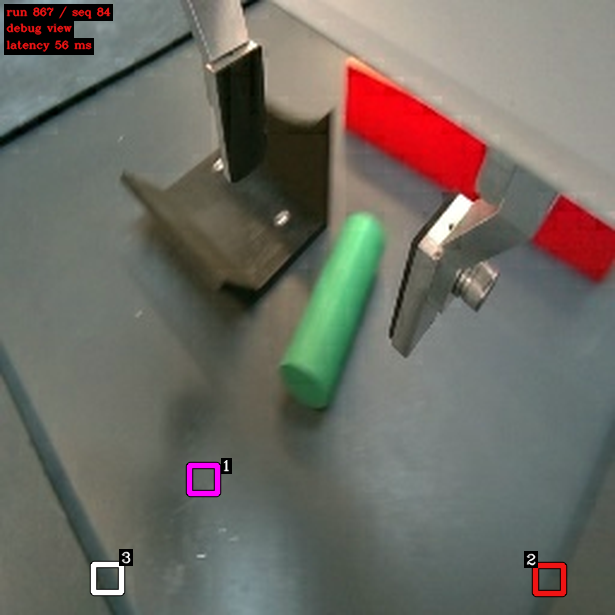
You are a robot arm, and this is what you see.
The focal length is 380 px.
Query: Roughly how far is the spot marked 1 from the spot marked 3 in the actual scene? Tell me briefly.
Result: I'd say 5.8 centimetres.
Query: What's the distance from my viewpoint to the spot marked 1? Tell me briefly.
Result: The depth is 21.1 centimetres.
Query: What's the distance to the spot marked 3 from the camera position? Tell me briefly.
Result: That's 18.9 centimetres.
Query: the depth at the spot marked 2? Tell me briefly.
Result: It's about 18.2 centimetres away.
